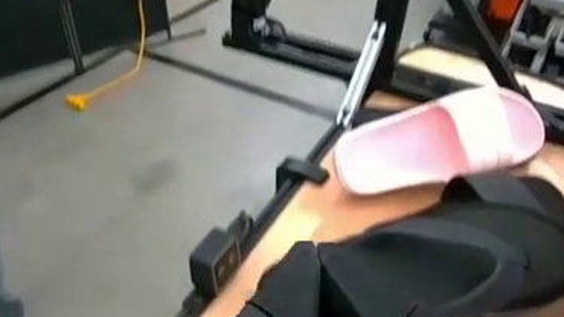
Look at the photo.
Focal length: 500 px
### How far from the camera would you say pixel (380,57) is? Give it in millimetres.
715 millimetres

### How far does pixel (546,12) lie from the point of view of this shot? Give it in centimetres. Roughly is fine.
211 centimetres

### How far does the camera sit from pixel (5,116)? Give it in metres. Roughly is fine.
2.16 metres

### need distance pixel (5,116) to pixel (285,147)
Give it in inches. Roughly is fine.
50 inches

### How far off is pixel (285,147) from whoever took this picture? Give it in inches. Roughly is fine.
82 inches

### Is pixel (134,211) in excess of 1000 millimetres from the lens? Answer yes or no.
yes

